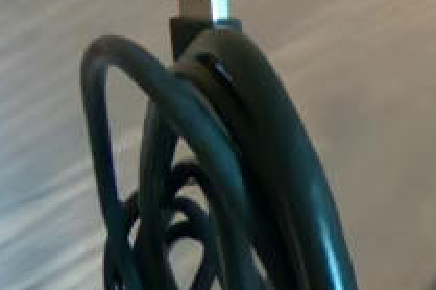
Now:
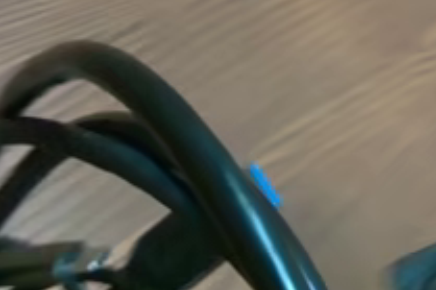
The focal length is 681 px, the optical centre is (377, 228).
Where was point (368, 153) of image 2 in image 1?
[413, 42]
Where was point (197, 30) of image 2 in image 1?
out of view
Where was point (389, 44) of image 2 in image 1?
out of view
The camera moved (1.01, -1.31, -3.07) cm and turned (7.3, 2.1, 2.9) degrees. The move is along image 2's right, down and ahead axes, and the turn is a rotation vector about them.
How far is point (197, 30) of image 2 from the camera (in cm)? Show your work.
Same point in image 1: out of view, so can't triangulate
Estimated depth ≈ 49.1 cm
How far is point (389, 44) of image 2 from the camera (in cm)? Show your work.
Same point in image 1: out of view, so can't triangulate
Estimated depth ≈ 63.1 cm
